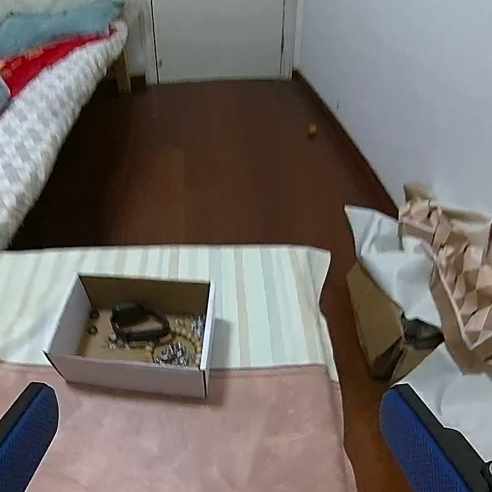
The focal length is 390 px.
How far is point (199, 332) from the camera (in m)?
0.495
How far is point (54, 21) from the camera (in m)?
1.554
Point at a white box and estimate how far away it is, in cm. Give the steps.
Position in the image: (93, 292)
Endpoints: (125, 390), (135, 277)
Apparent span = √((135 − 125)² + (390 − 277)²) = 113 px
True span ≈ 13.9 cm
Distance from the camera = focal length × true span ÷ apparent span = 390 × 13.9 ÷ 113 = 48.0 cm
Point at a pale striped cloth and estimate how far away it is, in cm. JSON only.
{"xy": [1, 312], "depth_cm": 51.8}
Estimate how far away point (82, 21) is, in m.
1.537
